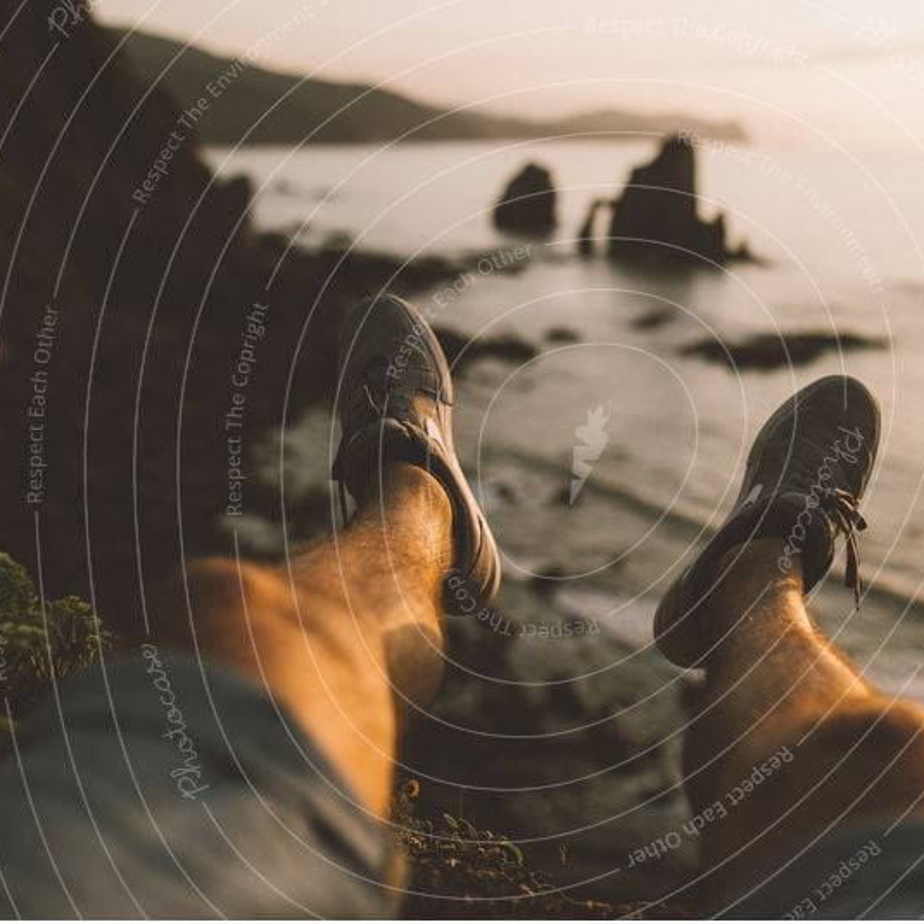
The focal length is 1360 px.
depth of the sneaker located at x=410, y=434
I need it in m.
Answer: About 1.010 m
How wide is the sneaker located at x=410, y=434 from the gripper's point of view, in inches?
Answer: About 4.0 in
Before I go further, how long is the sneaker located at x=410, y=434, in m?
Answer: About 0.260 m
